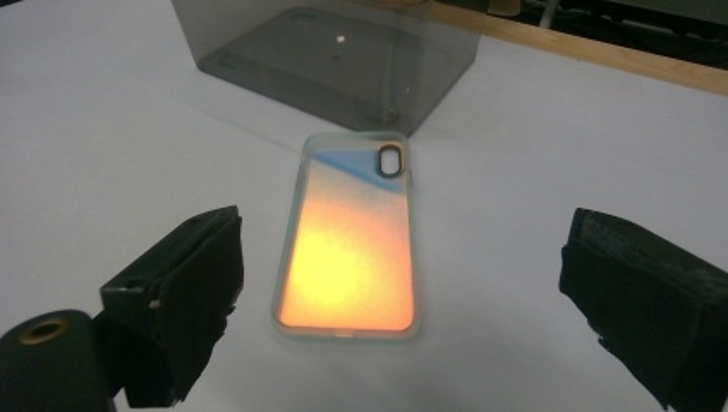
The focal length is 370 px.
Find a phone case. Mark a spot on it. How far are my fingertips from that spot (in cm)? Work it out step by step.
Where the fingertips would meet: at (392, 227), depth ≈ 11.2 cm
Phone case: at (351, 258), depth ≈ 21.3 cm
Forward = object depth − fingertip depth = 21.3 − 11.2 = 10.1 cm
Right of the fingertips ≈ -1.6 cm
Down from the fingertips ≈ 2.4 cm
Straight-line distance = √(forward² + right² + down²) = √(10.1² + (-1.6)² + 2.4²) = 10.5 cm
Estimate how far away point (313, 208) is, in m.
0.237
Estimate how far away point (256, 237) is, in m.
0.222
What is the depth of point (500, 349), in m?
0.180
